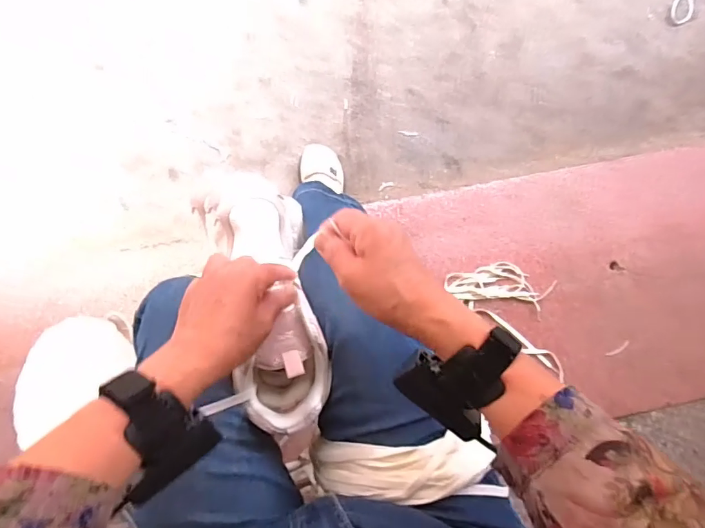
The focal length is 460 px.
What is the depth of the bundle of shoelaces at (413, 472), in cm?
42.2
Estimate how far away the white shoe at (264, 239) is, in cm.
48.5
